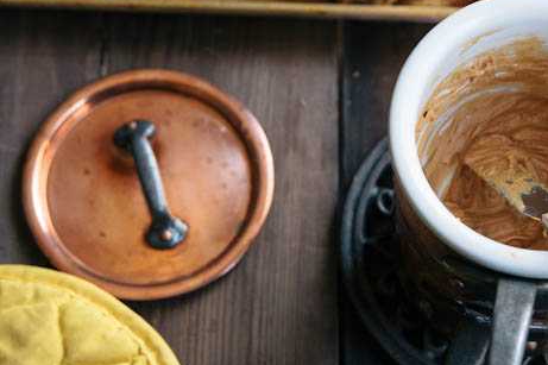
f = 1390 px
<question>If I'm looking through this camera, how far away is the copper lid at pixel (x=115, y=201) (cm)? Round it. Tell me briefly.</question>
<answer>Along the camera's viewing axis, the copper lid at pixel (x=115, y=201) is 66 centimeters out.</answer>
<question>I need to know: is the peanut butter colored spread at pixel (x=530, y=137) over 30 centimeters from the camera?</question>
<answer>Yep.</answer>
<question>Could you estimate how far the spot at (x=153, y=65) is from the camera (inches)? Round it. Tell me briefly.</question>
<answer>The distance between the lens and the spot at (x=153, y=65) is 27 inches.</answer>
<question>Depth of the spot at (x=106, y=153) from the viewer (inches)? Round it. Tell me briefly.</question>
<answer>From where the picture was taken, the spot at (x=106, y=153) is about 26 inches away.</answer>
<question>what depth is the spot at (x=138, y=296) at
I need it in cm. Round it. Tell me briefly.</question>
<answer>The spot at (x=138, y=296) sits 63 centimeters from the camera.</answer>
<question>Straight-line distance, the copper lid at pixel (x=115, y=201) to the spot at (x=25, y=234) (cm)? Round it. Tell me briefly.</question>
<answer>From the copper lid at pixel (x=115, y=201) to the spot at (x=25, y=234) it is 4 centimeters.</answer>
